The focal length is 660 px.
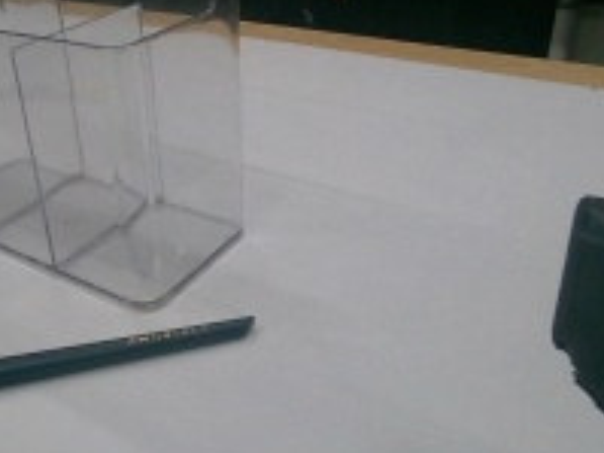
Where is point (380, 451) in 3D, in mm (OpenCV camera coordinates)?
(18, 54, 170)

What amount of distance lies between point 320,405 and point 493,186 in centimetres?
14.0

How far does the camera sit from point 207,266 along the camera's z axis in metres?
0.228

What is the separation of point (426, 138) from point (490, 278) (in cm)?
10.8

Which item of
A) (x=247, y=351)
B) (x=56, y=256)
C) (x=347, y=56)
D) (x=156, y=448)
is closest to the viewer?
(x=156, y=448)

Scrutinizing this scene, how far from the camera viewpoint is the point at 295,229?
25.2 cm

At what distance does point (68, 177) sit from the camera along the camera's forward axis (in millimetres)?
192

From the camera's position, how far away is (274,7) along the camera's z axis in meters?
1.669

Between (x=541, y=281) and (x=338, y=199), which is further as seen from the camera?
(x=338, y=199)

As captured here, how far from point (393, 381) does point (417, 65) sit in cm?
26.5

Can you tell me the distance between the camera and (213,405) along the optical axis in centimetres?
17.8

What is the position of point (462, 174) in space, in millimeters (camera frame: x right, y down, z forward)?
(65, -22, 291)

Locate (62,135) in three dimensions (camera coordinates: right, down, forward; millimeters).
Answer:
(-70, -27, 184)

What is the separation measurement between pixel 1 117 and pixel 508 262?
0.174 m

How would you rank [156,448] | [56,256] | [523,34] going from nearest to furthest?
[156,448] < [56,256] < [523,34]

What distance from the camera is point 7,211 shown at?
0.716 ft

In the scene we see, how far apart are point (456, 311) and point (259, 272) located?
6.3 centimetres

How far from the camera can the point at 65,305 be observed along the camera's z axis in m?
0.209

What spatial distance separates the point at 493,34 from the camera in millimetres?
1744

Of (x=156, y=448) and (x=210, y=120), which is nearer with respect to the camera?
(x=156, y=448)

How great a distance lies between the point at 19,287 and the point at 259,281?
8.2cm

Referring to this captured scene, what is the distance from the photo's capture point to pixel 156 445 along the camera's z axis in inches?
6.53

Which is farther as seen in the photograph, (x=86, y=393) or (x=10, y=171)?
(x=10, y=171)
